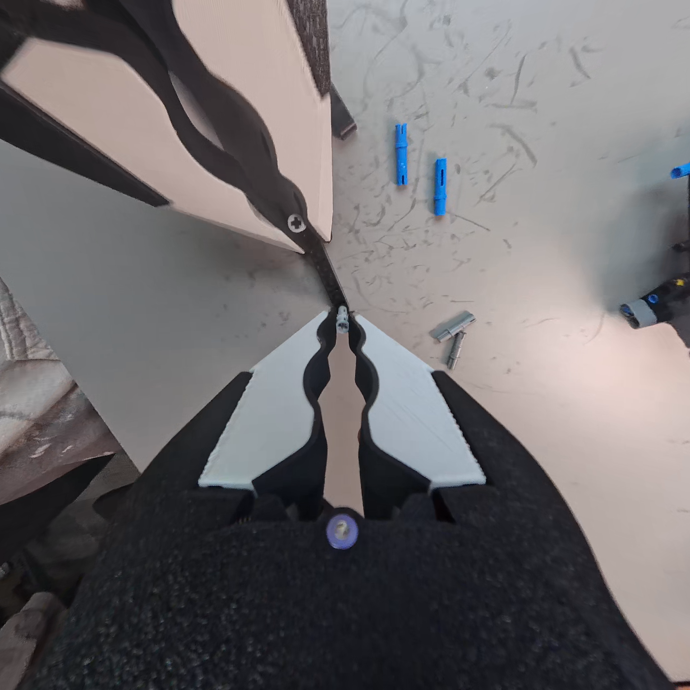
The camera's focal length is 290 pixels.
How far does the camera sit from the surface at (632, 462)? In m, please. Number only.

0.207

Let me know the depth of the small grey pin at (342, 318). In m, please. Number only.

0.142

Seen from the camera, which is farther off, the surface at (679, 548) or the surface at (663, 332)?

surface at (679, 548)

